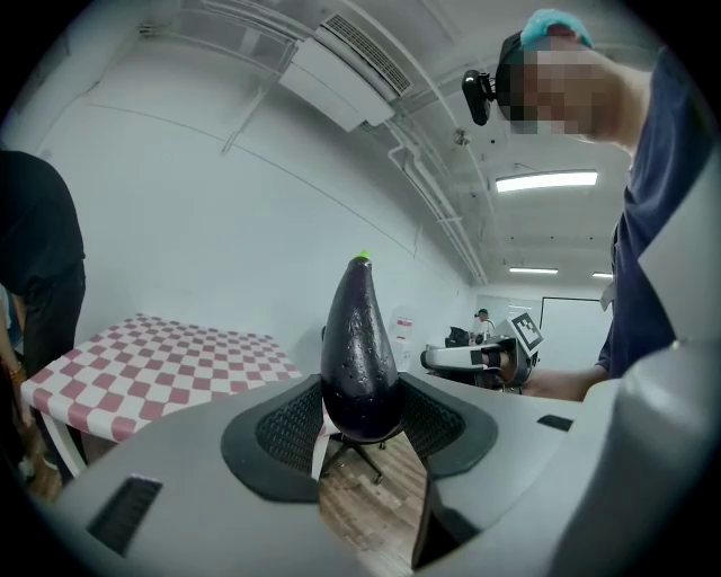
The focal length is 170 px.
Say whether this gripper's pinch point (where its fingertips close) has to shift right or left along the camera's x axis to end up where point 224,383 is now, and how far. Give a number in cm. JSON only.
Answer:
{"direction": "left", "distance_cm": 51.1}

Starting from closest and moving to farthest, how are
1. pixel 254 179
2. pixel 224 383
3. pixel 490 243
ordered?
1. pixel 224 383
2. pixel 254 179
3. pixel 490 243

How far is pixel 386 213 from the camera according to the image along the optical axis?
6.785 ft

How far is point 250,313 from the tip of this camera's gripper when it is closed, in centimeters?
133.5

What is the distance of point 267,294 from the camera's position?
1.22 m

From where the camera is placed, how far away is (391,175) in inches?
81.69

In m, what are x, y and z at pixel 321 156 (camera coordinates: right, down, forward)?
(-0.380, -1.312, 1.401)

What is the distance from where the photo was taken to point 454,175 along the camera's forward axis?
2.32 m

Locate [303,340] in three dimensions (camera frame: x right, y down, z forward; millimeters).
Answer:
(-507, 465, 1446)

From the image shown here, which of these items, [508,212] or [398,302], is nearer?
[398,302]

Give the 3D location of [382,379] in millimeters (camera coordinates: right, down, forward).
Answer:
(14, 56, 97)

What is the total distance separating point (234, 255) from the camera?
1.04 meters

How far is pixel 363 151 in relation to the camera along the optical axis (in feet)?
5.68

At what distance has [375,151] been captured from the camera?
1854 mm

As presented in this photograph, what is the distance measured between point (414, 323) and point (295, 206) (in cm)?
188.3

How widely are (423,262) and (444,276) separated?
0.97 meters

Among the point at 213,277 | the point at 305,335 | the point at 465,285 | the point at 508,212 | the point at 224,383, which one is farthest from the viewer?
the point at 465,285

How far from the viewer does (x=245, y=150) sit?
37.80 inches

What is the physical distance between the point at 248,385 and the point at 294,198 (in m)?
1.38

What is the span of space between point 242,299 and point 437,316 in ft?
10.75

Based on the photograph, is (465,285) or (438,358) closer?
(438,358)

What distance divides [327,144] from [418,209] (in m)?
1.73

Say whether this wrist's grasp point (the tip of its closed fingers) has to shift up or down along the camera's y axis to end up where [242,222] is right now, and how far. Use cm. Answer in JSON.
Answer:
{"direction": "up", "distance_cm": 54.2}

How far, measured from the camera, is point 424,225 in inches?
105.71

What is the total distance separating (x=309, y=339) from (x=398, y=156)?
7.142 ft

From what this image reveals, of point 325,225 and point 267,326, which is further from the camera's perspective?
point 325,225

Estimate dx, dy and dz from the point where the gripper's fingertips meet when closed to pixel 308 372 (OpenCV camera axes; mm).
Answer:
(-502, 738, 1371)
